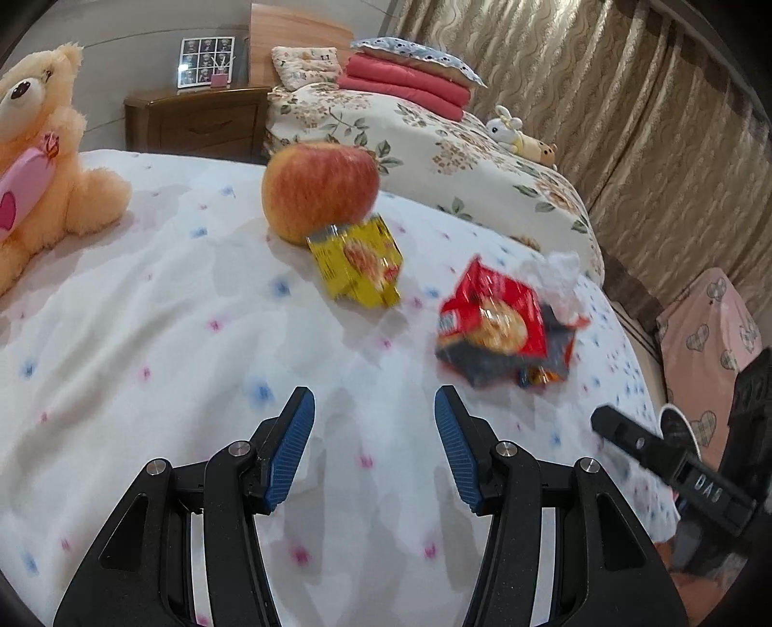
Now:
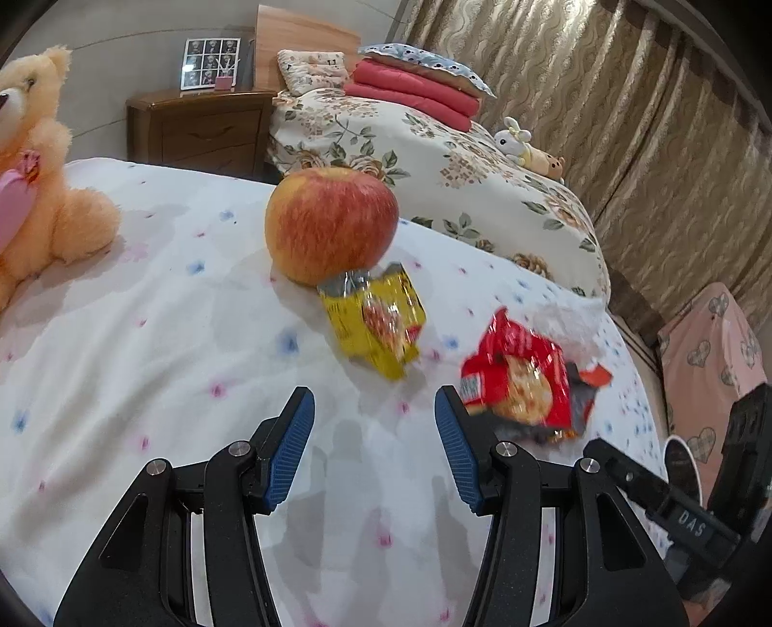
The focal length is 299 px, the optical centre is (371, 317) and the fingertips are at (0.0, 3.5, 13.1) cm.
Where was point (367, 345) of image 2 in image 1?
[348, 278]
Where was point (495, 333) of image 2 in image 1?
[470, 278]
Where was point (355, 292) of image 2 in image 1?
[338, 237]
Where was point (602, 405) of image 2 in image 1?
[588, 361]
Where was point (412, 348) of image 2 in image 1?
[392, 288]
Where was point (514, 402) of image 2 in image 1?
[488, 334]
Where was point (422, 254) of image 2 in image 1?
[407, 222]
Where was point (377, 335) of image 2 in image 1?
[357, 270]
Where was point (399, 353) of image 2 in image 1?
[378, 288]
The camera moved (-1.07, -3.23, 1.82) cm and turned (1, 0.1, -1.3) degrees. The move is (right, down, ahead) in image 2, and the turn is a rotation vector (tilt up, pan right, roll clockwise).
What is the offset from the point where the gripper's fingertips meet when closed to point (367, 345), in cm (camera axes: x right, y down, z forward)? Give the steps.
Same point in image 1: (348, 278)
Lens distortion: small
With the camera's turn undone = (348, 278) rotated by (-1, -0.1, 1.3) degrees = (348, 283)
Shift in y = 283 - 345 = -62 px
Pixels from centre = 283 - 317 = -34 px
Depth = (focal length * move down - pixels from centre * move ahead) / shift = (299 * (-3.23) - (-34) * 1.82) / (-62) = (-965.77 - (-61.88)) / (-62) = -903.89 / (-62) = 14.6 cm
Right of the camera = (x - centre x) * depth / focal length = (367 - 371) * 14.6 / 299 = -0.2 cm
Down from the camera = (y - centre y) * depth / focal length = (345 - 317) * 14.6 / 299 = 1.4 cm
Offset = (right, down, depth) - fingertips = (-0.2, 1.4, 14.6) - (0.0, 3.5, 13.1) = (-0.2, -2.1, 1.5) cm
Between the fingers? no
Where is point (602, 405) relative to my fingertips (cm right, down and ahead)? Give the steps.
Same point in image 1: (588, 361)
Lens distortion: too large to triangulate
Depth ~ 21.2 cm
Right of the camera ~ 22.1 cm
Down from the camera ~ 8.5 cm
Offset = (right, down, depth) - fingertips = (22.1, 8.5, 21.2) - (0.0, 3.5, 13.1) = (22.1, 5.0, 8.1) cm
Between the fingers? no
